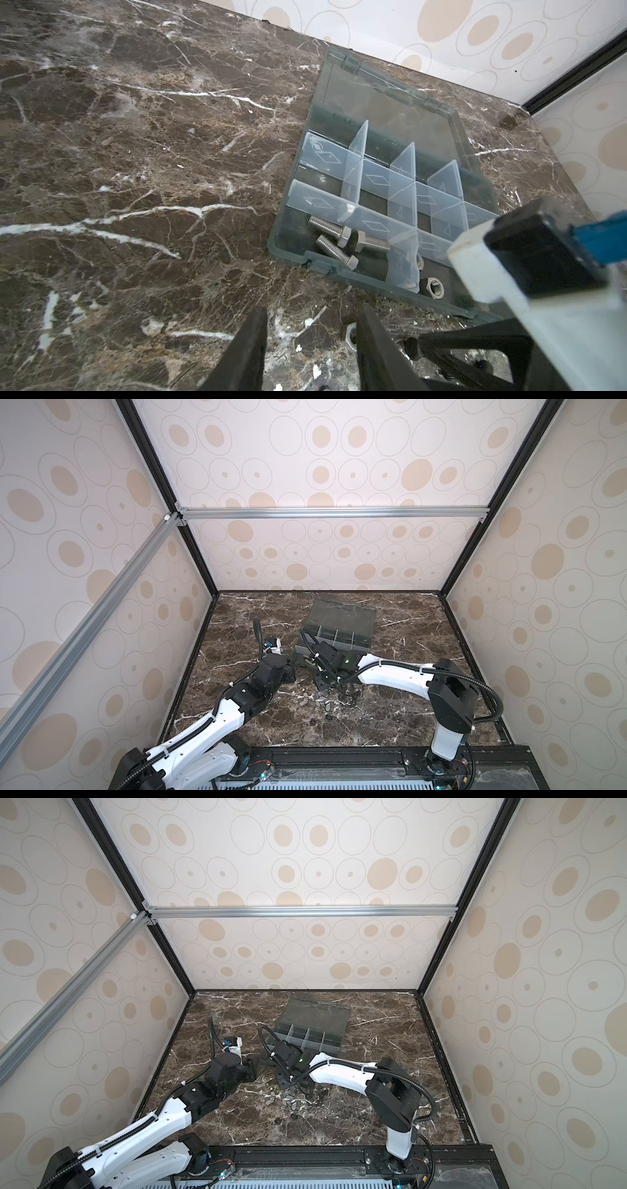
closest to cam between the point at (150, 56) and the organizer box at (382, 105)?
the point at (150, 56)
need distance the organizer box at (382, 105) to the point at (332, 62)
about 12.6 cm
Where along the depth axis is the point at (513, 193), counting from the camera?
about 43.0 cm
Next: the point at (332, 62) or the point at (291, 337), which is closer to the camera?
the point at (291, 337)
